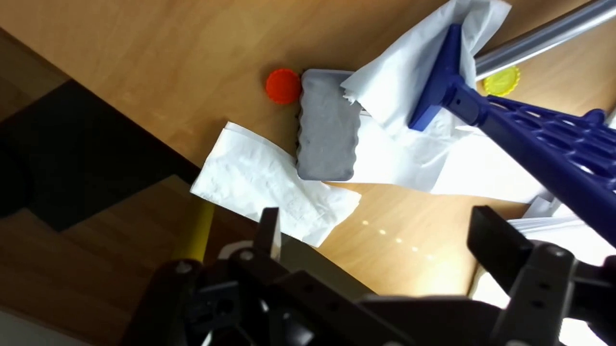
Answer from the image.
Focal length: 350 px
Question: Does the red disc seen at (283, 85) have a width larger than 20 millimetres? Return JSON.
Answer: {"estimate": true}

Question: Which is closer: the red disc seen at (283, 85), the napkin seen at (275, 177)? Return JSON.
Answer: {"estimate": "red disc"}

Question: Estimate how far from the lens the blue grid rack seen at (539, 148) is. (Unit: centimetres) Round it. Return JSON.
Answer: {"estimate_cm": 21}

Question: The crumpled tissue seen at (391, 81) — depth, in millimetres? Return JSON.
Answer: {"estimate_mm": 313}

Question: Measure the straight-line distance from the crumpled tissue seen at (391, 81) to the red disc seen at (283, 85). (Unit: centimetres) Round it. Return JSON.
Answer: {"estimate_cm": 10}

